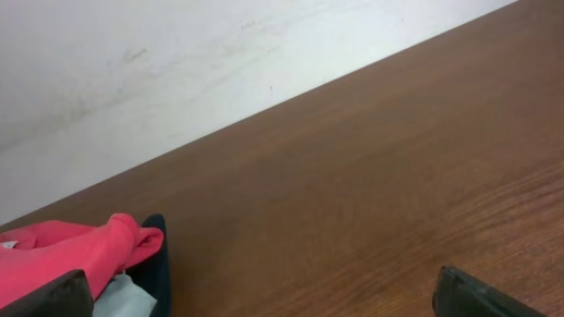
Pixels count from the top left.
So how far away from us is the spot at pixel 534,109 in this picture, in m? -> 0.399 m
In terms of distance from the camera, does the spot at pixel 209,110 exceed the spot at pixel 470,76? Answer yes or no. -> Yes
Depth to the spot at pixel 49,301, please. Answer in m. -> 0.074 m
What distance separates the spot at pixel 12,93 from the camera, in m? -> 0.517 m
Please estimate how far the spot at pixel 470,76 lies from the spot at pixel 12,93. Answer in m. -> 0.674 m
How far are the spot at pixel 81,106 and the spot at pixel 49,301 from each other, in m? -> 0.561 m
How much is the distance from the spot at pixel 209,110 to the spot at pixel 321,63, in m? -> 0.213 m
